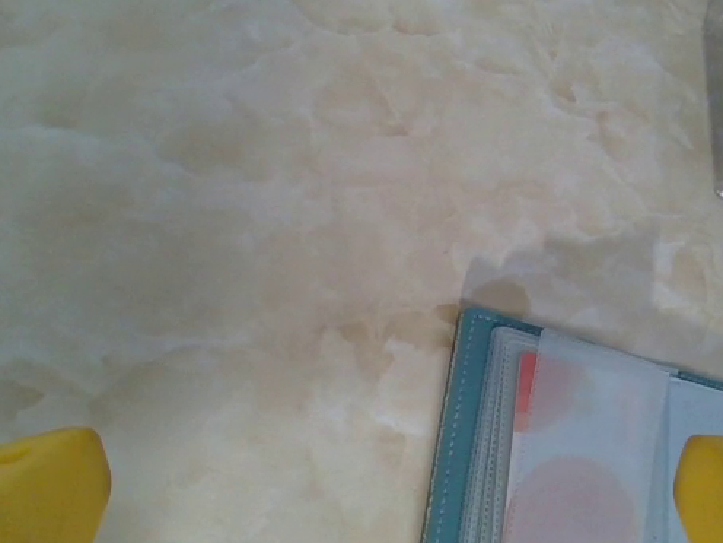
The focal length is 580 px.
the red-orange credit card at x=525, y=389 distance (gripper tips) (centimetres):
11
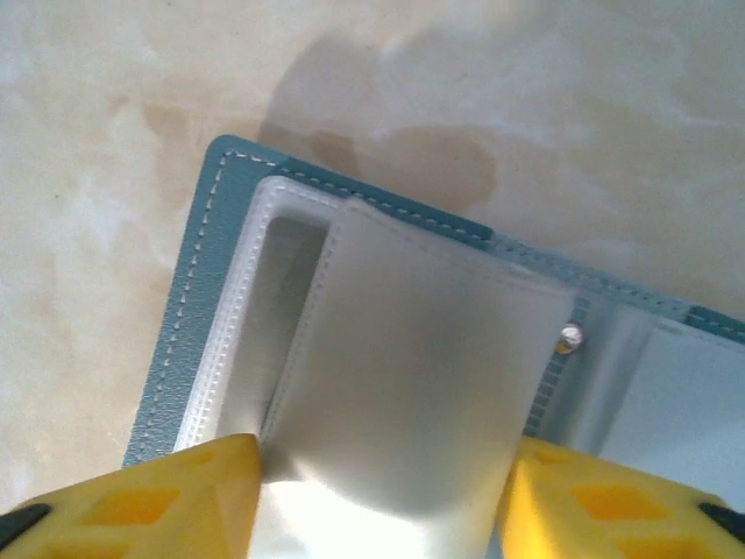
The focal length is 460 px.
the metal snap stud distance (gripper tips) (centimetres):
5
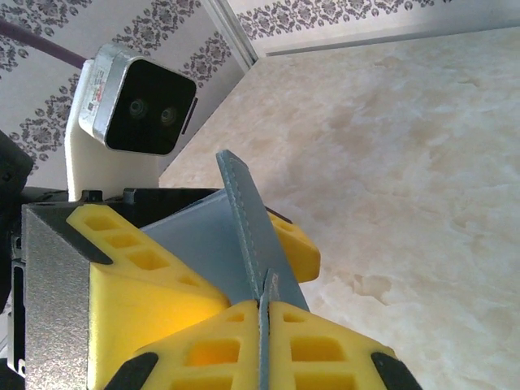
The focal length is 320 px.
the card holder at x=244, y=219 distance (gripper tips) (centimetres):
3
